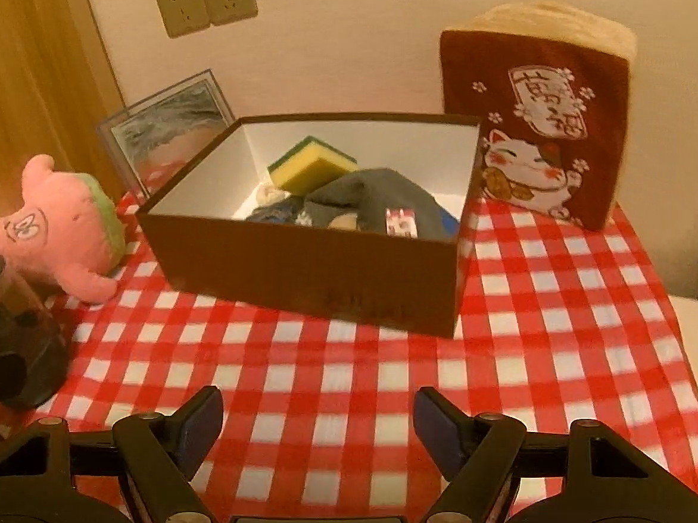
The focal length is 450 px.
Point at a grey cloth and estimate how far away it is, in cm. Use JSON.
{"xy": [364, 192], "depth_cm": 48.6}
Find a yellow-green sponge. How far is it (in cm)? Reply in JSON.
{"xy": [311, 162], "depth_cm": 49.0}
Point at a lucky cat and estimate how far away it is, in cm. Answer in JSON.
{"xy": [522, 173], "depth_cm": 48.5}
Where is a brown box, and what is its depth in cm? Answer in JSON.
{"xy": [403, 283], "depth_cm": 37.4}
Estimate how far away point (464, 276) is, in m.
0.42
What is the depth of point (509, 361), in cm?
37.4
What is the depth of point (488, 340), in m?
0.40
